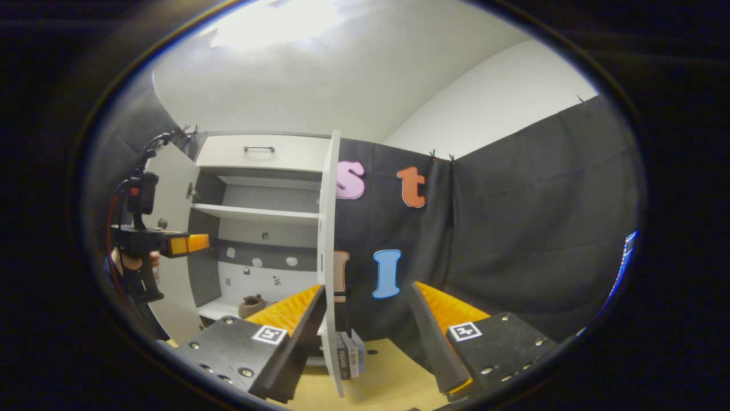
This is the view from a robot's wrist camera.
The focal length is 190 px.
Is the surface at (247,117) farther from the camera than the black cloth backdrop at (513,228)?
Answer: Yes.
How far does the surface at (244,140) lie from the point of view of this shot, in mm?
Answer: 544 mm, roughly.
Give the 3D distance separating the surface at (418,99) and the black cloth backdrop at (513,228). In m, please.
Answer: The distance is about 2.295 m.
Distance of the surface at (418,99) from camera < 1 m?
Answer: No.
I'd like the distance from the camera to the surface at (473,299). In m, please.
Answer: About 0.851 m from the camera.
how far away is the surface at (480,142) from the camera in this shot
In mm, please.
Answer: Looks like 1236 mm.
